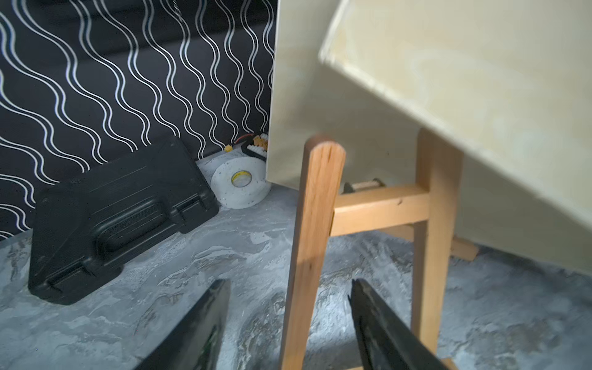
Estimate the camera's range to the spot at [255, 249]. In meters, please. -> 0.330 m
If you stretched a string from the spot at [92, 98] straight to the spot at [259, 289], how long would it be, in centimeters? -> 38.2 cm
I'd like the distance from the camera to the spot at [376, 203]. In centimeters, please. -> 10.4 cm
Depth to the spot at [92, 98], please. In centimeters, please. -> 33.0 cm
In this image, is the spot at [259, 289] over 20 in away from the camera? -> nope
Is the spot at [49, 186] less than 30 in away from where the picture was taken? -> yep
